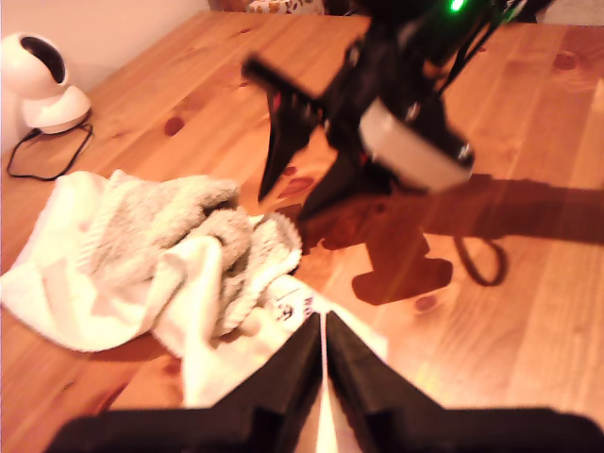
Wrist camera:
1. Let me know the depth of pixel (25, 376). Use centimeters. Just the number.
33.2
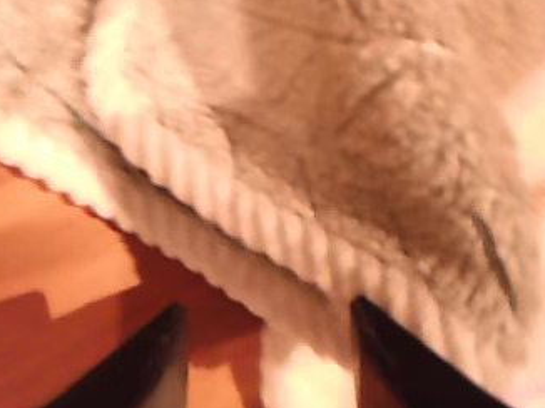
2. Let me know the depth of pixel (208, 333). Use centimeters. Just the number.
18.8
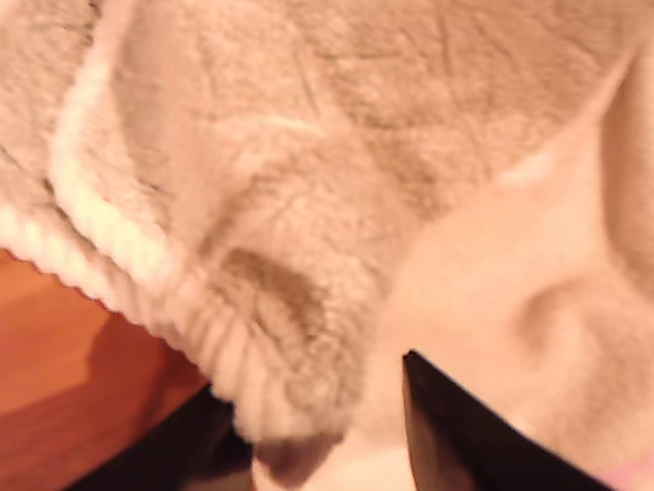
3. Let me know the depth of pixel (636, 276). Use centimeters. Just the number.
19.8
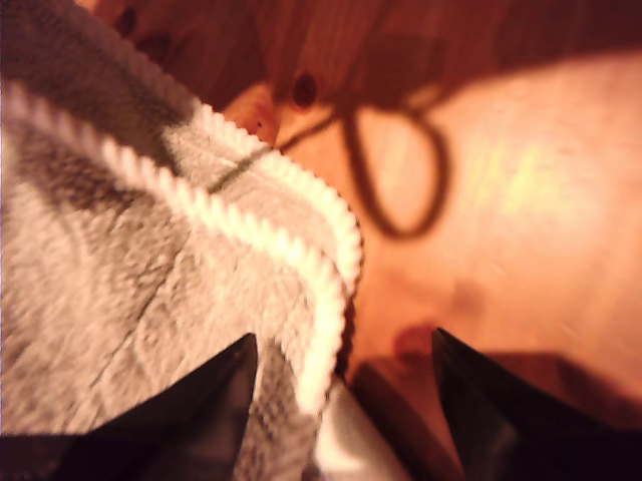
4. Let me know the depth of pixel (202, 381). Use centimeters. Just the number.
10.1
